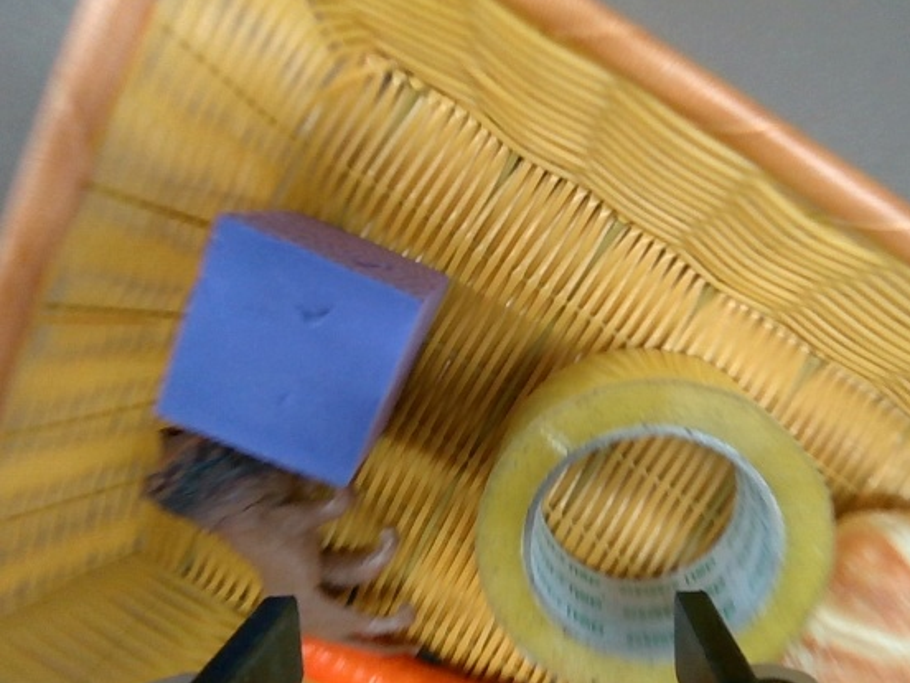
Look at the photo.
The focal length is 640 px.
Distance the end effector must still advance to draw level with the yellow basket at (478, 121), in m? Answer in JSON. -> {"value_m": 0.069}
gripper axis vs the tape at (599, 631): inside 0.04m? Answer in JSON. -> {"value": false}
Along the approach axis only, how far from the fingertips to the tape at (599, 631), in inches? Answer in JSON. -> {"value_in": 2.1}
